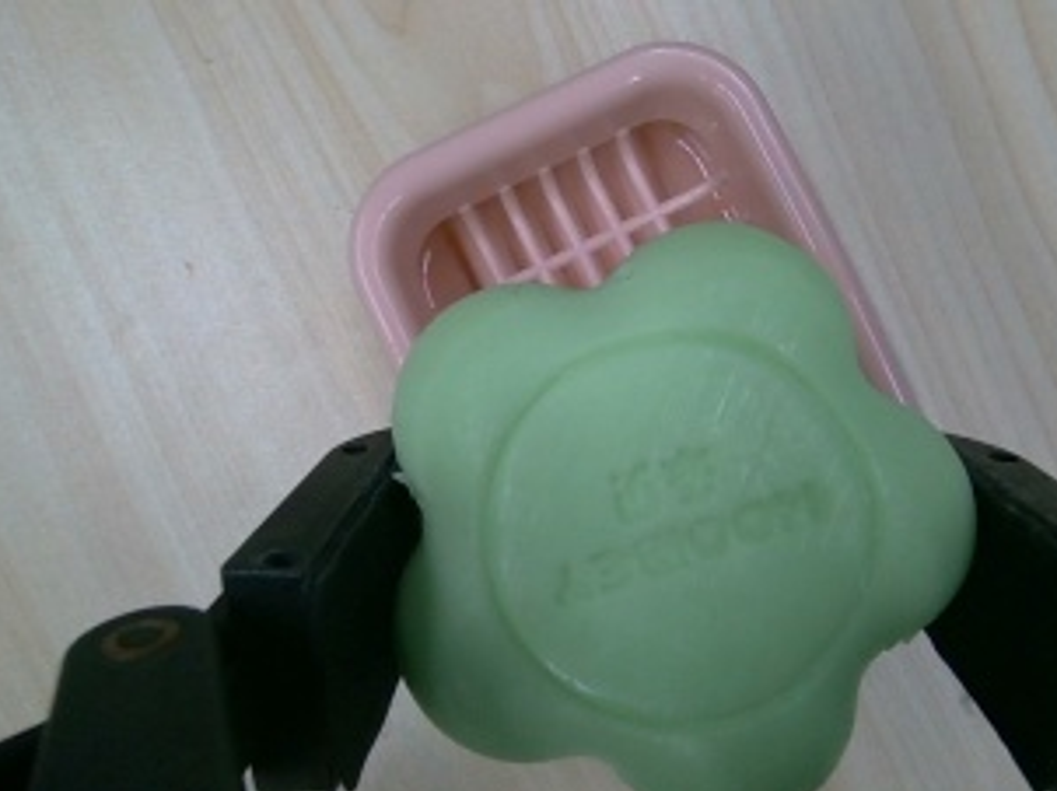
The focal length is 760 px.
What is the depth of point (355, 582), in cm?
7.1
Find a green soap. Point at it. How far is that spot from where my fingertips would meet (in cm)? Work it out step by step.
Where the fingertips would meet: pixel (650, 463), depth ≈ 11.2 cm
Green soap: pixel (698, 509), depth ≈ 6.8 cm
Ahead = object depth − fingertip depth = 6.8 − 11.2 = -4.4 cm
Right of the fingertips ≈ 0.1 cm
Down from the fingertips ≈ 0.1 cm
Distance = √(ahead² + right² + down²) = √((-4.4)² + 0.1² + 0.1²) = 4.4 cm
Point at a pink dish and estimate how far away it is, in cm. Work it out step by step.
Location: (645, 148)
Edges: (372, 188), (829, 226)
Span in the image = √((829 − 372)² + (226 − 188)²) = 459 px
True span ≈ 8.5 cm
Depth = focal length × true span ÷ span in the image = 760 × 8.5 ÷ 459 = 14.1 cm
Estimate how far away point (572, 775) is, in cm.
17.4
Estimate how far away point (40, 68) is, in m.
0.170
